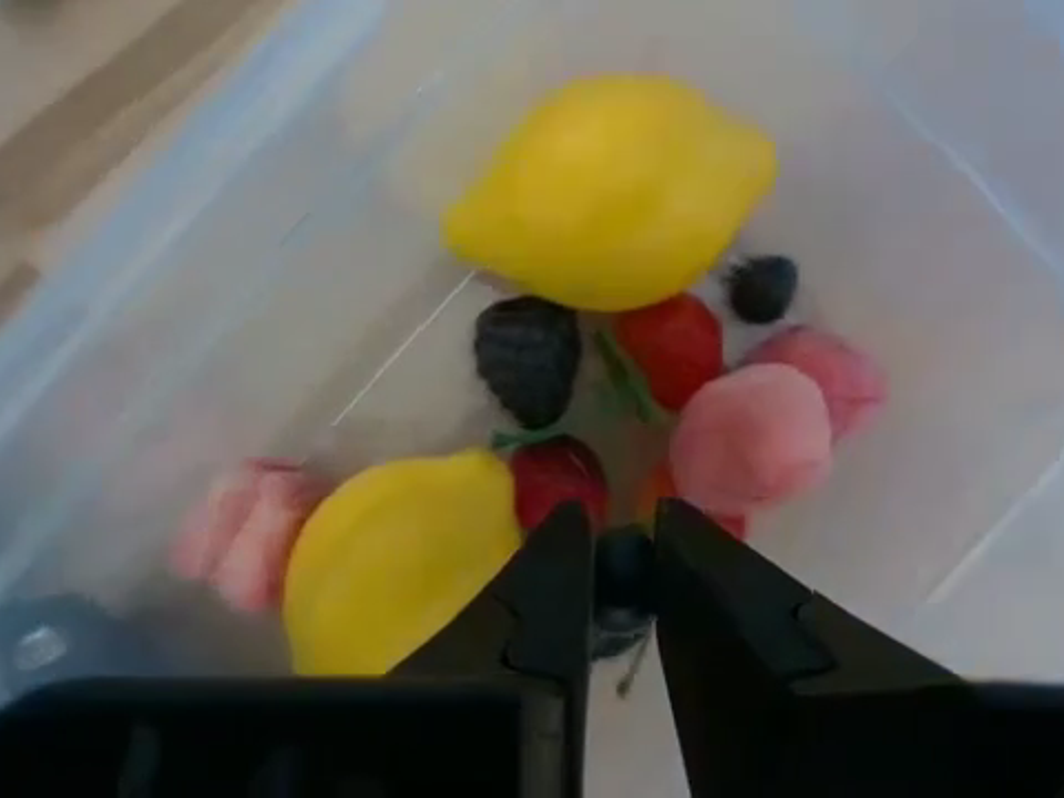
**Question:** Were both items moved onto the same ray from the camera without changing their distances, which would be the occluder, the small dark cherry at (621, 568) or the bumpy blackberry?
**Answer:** the small dark cherry

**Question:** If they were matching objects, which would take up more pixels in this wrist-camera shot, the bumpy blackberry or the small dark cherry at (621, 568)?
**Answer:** the small dark cherry

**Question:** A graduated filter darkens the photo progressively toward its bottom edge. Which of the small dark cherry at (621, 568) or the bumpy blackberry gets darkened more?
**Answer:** the small dark cherry

